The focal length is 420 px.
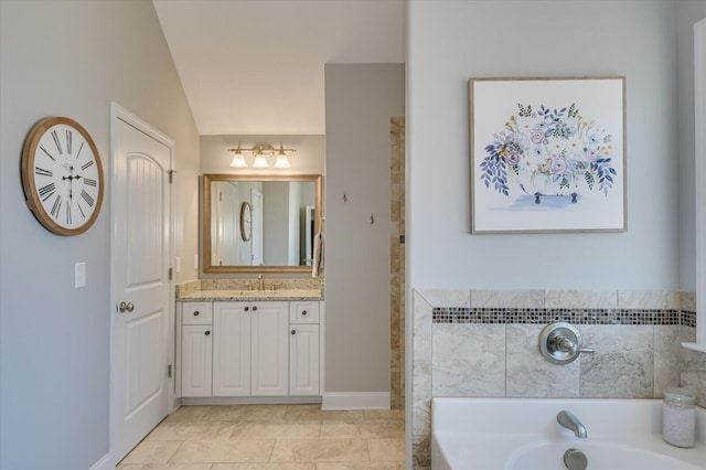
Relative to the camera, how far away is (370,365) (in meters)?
3.40

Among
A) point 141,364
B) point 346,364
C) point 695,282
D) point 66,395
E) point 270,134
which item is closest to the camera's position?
point 695,282

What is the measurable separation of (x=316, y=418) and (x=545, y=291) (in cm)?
215

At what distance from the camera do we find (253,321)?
136 inches

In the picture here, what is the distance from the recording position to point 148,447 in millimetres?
2746

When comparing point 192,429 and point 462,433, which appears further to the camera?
point 192,429

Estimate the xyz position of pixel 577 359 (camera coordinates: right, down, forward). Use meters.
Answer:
(0.91, 0.50, 1.72)

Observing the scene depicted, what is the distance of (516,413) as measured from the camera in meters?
1.68

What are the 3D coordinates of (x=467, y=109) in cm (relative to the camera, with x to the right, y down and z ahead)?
(47, -51, 174)

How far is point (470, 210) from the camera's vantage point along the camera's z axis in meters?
1.73

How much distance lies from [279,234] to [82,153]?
6.46ft

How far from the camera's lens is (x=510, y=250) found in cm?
173

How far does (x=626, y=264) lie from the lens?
1.73m

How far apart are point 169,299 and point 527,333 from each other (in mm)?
2644

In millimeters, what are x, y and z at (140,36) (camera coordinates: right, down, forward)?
(-1424, -1328, 2850)

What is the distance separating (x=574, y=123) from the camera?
172cm

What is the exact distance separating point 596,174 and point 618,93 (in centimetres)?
35

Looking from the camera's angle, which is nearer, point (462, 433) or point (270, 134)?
point (462, 433)

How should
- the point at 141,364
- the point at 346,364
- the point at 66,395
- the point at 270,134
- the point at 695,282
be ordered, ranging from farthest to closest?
the point at 270,134, the point at 346,364, the point at 141,364, the point at 66,395, the point at 695,282

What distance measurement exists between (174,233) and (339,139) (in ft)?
4.96

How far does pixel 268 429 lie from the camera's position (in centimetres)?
301

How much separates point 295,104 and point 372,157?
93cm

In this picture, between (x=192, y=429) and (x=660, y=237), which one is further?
(x=192, y=429)
